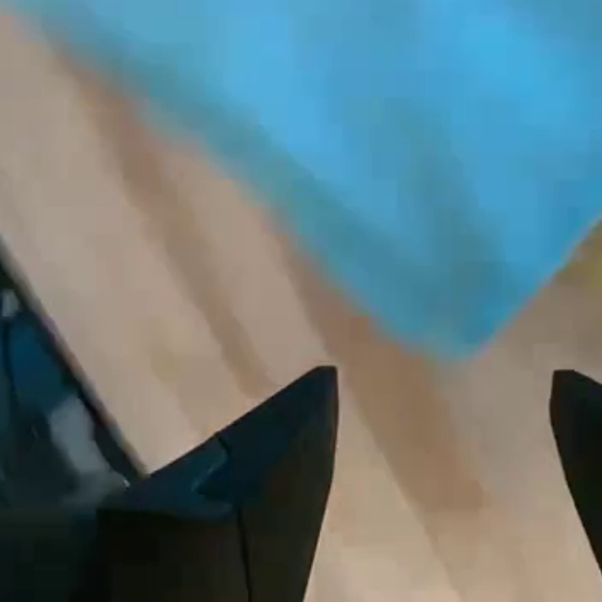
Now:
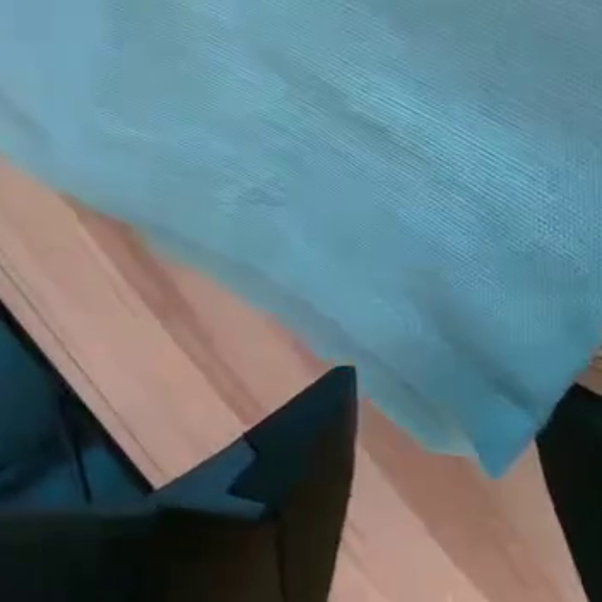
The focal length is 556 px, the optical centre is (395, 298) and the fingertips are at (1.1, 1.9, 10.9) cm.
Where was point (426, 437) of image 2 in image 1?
[403, 333]
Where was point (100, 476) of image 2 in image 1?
[24, 357]
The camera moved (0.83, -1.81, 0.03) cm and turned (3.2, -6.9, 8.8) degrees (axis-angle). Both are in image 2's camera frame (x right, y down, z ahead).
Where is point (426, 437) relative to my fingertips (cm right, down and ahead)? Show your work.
In image 1: (403, 333)
Lens distortion: small
Corrected for the turn = (403, 333) rotated by (-3.2, 6.9, -8.8) degrees = (478, 358)
Shift in y = 358 − 437 = -79 px
Pixels from centre = 358 − 298 = 60 px
Depth = (focal length × move down − pixels from centre × move ahead) ÷ shift = (556 × (-1.81) − 60 × 0.03) ÷ (-79) = (-1006.36 − 1.8) ÷ (-79) = -1008.16 ÷ (-79) = 12.8 cm
Right of the camera = (x − centre x) × depth ÷ focal length = (426 − 395) × 12.8 ÷ 556 = 0.7 cm
Down from the camera = (y − centre y) × depth ÷ focal length = (437 − 298) × 12.8 ÷ 556 = 3.2 cm
Offset = (right, down, depth) − fingertips = (0.7, 3.2, 12.8) − (1.1, 1.9, 10.9) = (-0.4, 1.3, 1.9) cm
If I closed now, would that point be between the fingertips? no
